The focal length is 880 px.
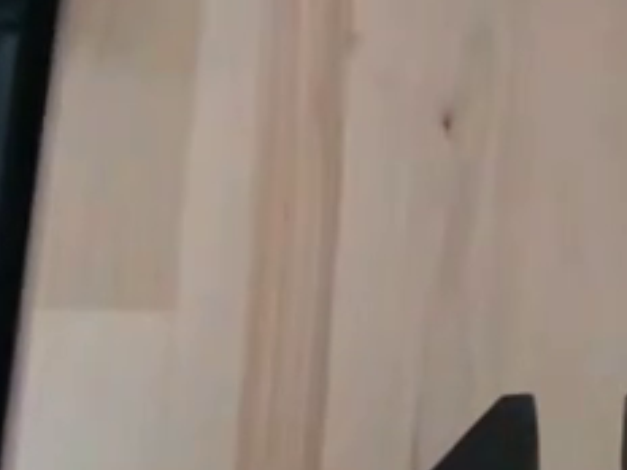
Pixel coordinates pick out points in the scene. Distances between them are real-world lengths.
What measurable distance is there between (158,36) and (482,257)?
0.113 meters

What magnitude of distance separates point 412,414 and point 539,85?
91 mm

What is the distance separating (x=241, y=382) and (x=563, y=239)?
0.090 m

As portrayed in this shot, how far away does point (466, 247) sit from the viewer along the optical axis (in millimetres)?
219

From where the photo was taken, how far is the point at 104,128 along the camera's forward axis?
259 mm

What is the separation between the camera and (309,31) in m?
0.248

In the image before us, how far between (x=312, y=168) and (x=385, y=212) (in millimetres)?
24

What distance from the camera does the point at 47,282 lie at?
0.252 m

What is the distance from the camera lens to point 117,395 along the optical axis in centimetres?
23.8

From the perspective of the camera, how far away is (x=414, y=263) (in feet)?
0.728

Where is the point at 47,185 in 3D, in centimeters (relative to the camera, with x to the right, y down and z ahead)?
(-7.1, -1.3, 26.0)

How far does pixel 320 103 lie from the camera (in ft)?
0.790

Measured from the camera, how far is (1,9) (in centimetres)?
27.2

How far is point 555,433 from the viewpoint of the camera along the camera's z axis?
200 mm

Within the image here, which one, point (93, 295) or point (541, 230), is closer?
point (541, 230)

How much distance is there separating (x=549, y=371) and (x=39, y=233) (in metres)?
0.144

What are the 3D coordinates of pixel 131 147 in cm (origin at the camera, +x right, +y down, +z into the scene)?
(-4.8, -2.4, 25.5)

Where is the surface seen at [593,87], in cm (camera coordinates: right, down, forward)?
(7.2, -3.9, 21.8)

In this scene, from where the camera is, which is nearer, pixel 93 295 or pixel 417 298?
pixel 417 298

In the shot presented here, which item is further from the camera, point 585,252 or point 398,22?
point 398,22

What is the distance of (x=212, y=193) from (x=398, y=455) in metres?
0.086
